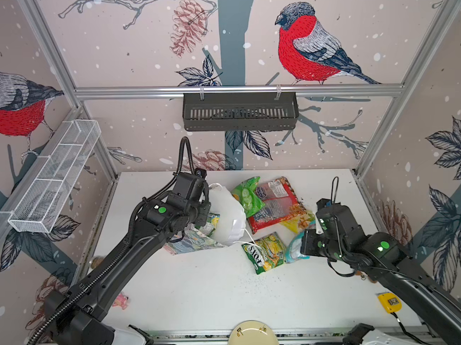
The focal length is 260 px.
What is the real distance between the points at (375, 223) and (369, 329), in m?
0.532
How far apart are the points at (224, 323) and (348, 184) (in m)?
0.820
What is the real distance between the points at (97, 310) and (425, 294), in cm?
54.2
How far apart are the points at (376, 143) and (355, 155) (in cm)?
10.2
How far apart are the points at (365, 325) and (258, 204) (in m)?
0.471
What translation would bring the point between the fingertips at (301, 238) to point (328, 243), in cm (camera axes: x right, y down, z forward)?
1.5, -1.6, -15.2
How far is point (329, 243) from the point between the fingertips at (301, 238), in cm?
16.1
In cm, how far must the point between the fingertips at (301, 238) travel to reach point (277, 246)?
20.9
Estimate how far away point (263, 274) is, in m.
0.898
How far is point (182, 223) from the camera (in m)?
0.554
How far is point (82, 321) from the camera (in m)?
0.388
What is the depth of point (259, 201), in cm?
93.2
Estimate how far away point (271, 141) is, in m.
1.159
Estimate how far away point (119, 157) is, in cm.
121.0
